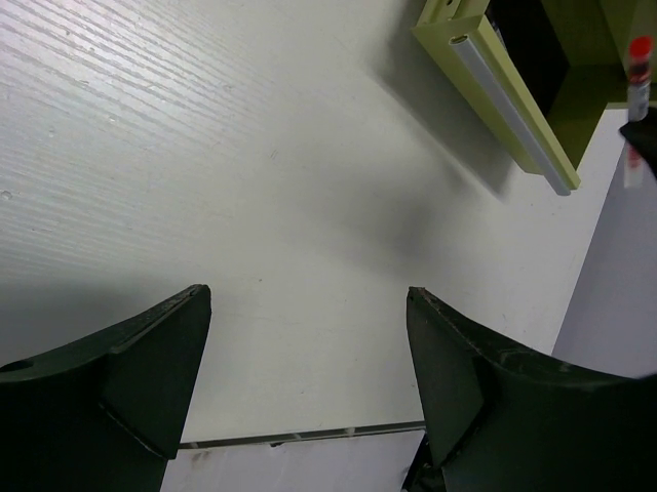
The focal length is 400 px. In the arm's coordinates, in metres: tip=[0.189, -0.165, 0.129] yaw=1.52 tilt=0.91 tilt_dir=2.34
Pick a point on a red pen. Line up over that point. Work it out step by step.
Red pen: pixel (639, 67)
Where the gripper would land: (179, 238)
Error right in the image ≈ 0.203 m
Error up in the image ≈ 0.095 m
Image right, in the arm's axes = (cos(yaw), sin(yaw)) = (cos(1.52), sin(1.52)) = (0.051, 0.999)
Image up, in the arm's axes = (-sin(yaw), cos(yaw)) = (-0.999, 0.051)
Move = error right × image right + error up × image up = 0.203 × (0.051, 0.999) + 0.095 × (-0.999, 0.051) = (-0.085, 0.208) m
Goal = tip + move = (0.189, -0.165) + (-0.085, 0.208) = (0.104, 0.043) m
Distance to move = √((-0.085)² + 0.208²) = 0.225 m
Lined up before the move (within 0.02 m)? 0.225 ≥ 0.02, so no
